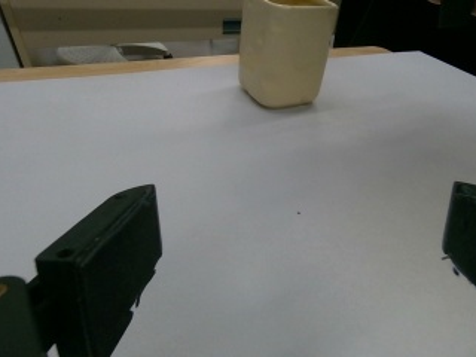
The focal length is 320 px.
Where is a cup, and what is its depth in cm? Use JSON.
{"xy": [287, 49], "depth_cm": 32.3}
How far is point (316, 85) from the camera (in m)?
0.371
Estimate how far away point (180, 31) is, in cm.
139.3
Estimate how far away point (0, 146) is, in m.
0.266
